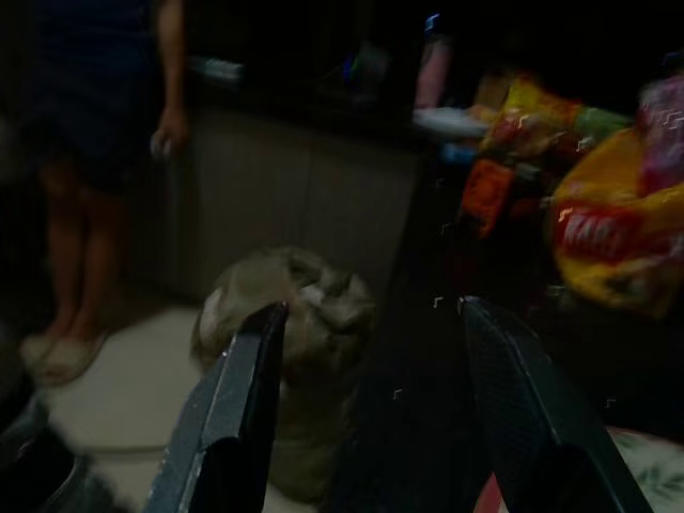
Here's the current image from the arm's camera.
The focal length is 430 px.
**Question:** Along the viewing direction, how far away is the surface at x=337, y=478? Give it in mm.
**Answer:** around 254 millimetres

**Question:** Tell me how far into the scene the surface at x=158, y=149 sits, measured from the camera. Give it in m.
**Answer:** around 1.172 metres

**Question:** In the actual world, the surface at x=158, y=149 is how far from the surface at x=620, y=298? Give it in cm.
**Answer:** around 111.7 centimetres

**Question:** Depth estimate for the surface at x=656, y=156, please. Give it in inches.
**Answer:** around 15.6 inches

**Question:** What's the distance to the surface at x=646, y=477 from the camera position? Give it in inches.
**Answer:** around 9.9 inches

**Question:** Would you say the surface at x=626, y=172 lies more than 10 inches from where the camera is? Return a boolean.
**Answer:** true

